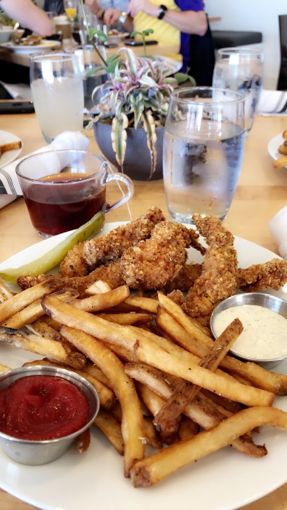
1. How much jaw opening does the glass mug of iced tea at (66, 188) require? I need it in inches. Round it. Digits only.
4
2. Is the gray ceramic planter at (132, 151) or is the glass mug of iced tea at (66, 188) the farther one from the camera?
gray ceramic planter
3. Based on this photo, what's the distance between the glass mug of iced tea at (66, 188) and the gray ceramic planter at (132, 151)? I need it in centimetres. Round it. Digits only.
11
